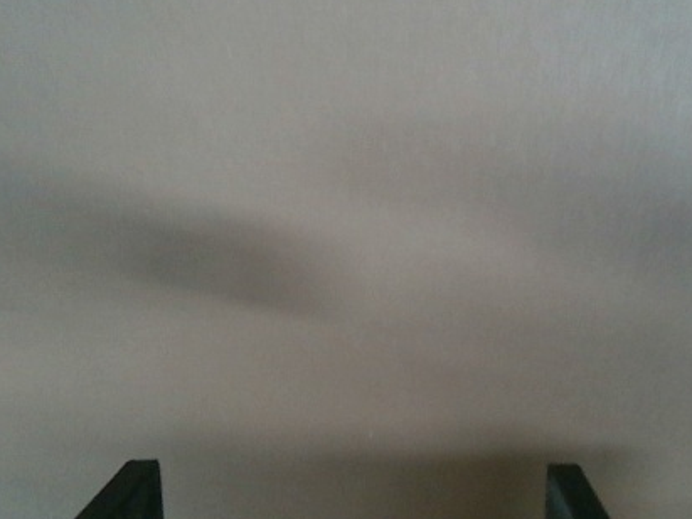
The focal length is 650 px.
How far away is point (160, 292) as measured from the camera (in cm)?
25.9

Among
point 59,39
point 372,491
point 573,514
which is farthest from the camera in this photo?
point 372,491

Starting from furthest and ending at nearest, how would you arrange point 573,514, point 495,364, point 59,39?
point 495,364 → point 59,39 → point 573,514

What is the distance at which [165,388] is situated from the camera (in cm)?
27.5

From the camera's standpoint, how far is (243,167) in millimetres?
242

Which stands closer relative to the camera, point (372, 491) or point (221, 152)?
point (221, 152)

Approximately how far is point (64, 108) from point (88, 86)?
0.012m

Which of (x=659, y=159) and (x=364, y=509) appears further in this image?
(x=364, y=509)

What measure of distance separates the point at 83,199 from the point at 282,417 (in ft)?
0.388

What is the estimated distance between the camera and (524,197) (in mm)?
248

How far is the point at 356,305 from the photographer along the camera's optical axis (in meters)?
0.263

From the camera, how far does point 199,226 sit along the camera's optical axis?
0.820 feet

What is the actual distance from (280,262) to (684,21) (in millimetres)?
173

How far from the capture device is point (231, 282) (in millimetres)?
258

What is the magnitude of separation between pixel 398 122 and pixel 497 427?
0.468 feet

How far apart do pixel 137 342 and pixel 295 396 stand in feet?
0.222

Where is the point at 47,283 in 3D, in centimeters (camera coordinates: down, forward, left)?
(0.9, 25.7, 11.3)

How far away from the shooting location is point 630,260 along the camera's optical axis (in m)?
0.258

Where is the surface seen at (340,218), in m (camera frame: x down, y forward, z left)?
(-0.016, 0.250, 0.002)

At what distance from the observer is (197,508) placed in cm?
29.8

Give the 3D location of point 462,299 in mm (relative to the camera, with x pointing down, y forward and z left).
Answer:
(16, 263, -48)

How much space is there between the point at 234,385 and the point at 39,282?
0.085 metres

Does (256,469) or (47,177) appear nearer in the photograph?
(47,177)
